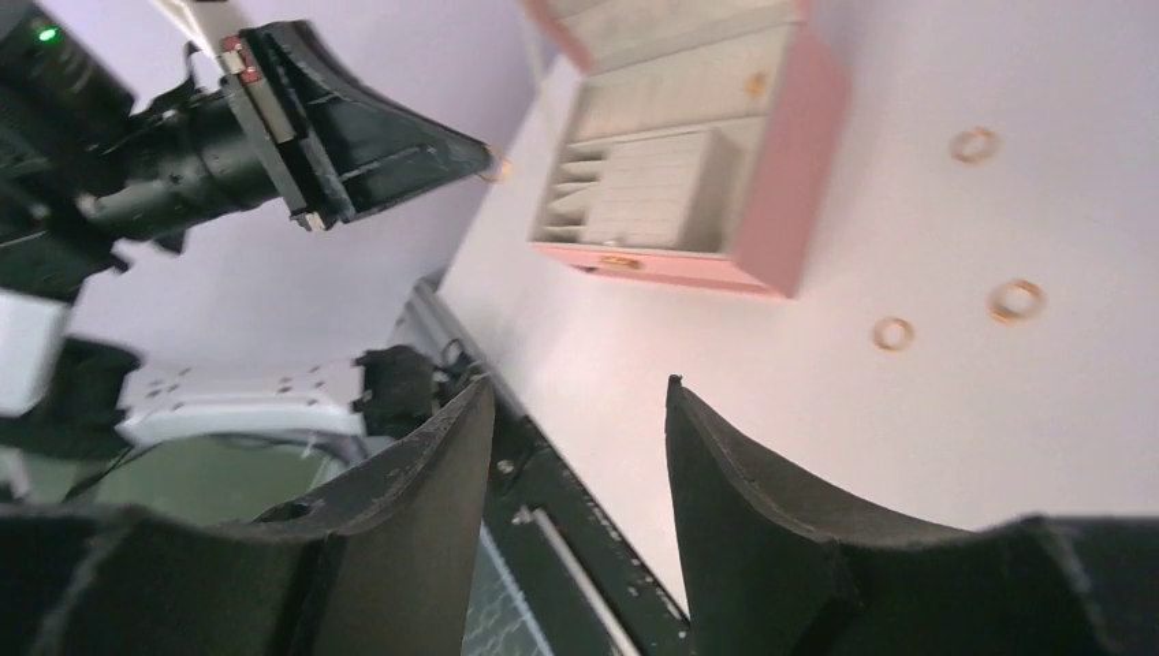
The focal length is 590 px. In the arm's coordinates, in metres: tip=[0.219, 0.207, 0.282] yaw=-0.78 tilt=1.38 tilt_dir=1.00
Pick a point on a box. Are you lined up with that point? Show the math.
Box: at (689, 170)
Going straight down, the gripper lands at: (945, 487)
Gap right in the picture ~ -0.098 m
Gap up in the picture ~ 0.228 m
Picture right, in the arm's axes = (cos(yaw), sin(yaw)) = (cos(-0.78), sin(-0.78)) = (0.711, -0.703)
Picture up, in the arm's axes = (-sin(yaw), cos(yaw)) = (0.703, 0.711)
Move = gap right * picture right + gap up * picture up = -0.098 * (0.711, -0.703) + 0.228 * (0.703, 0.711) = (0.091, 0.231) m
New position = tip + move = (0.219, 0.207) + (0.091, 0.231) = (0.310, 0.438) m
Length of the move = sqrt(0.091**2 + 0.231**2) = 0.248 m
Lined up (within 0.02 m)? 0.248 >= 0.02, so no
